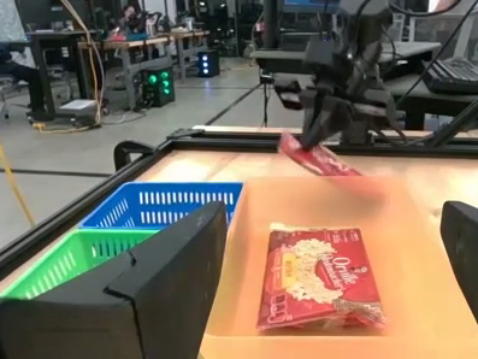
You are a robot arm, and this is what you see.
The gap between the jaw tips and the held packet located at x=318, y=154 is about 42.5 centimeters.
